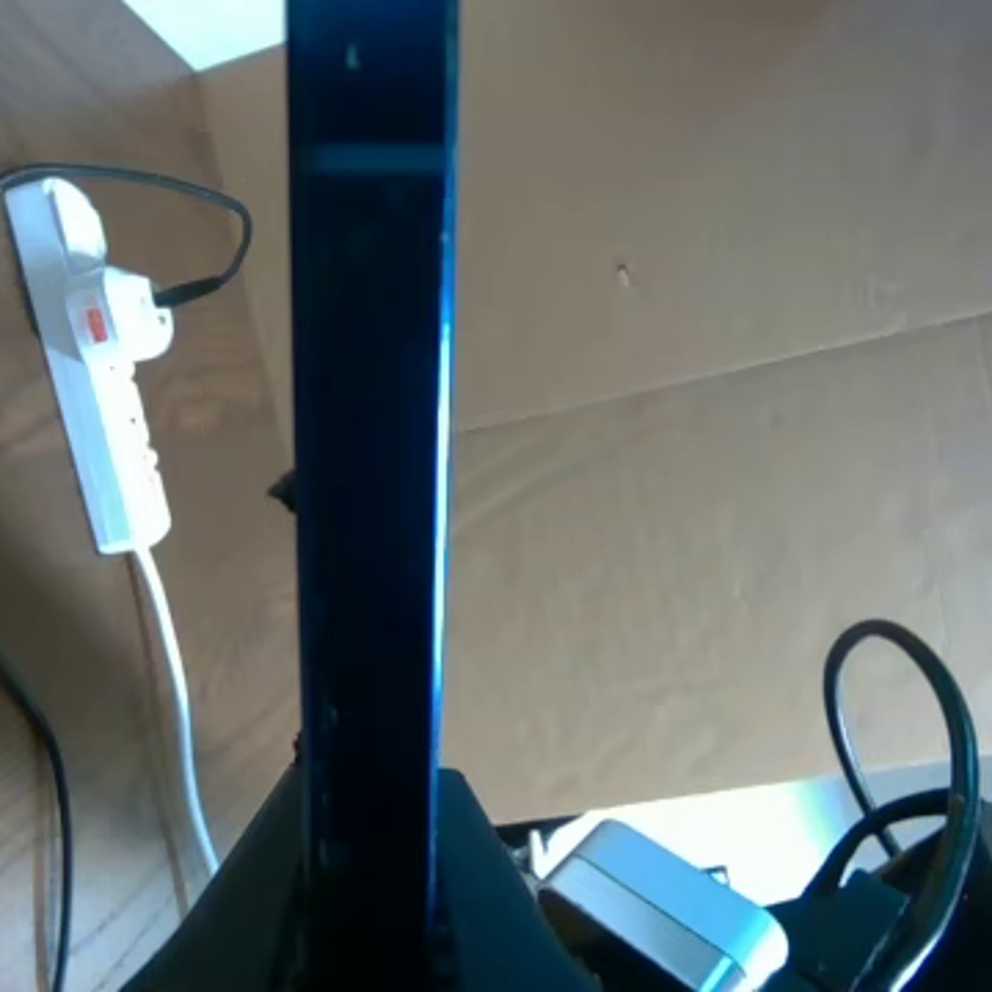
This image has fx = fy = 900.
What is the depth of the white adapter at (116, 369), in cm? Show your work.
Physical span: about 20.7 cm
Edge pixels: (63, 179), (162, 534)
Span in pixels = sqrt((162 - 63)^2 + (534 - 179)^2) = 369 px
Depth = focal length * physical span / span in pixels = 900 * 20.7 / 369 = 50.5 cm
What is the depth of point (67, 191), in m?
0.492
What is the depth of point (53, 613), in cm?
44.9
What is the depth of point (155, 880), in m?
0.496
